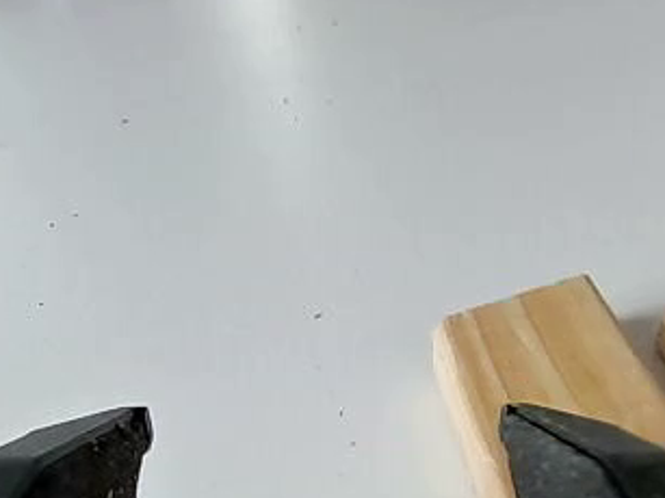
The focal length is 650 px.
What is the depth value of the spot at x=536, y=351? Answer: 0.143 m
How far are the spot at x=640, y=271 and the spot at x=536, y=351 from each other? Answer: 0.059 m
How far off is the spot at x=399, y=325 from whoever took this picture? Answer: 0.181 m
Between the spot at x=640, y=271 and the spot at x=362, y=211, how much farther out is the latter? Answer: 0.046 m
How far away from the viewer does the spot at x=540, y=74 sit? Answer: 0.292 m
distance from the spot at x=555, y=154 to the spot at x=540, y=74? Answer: 0.065 m
Find the distance between the spot at x=555, y=154 and the camera. Answer: 0.240 m
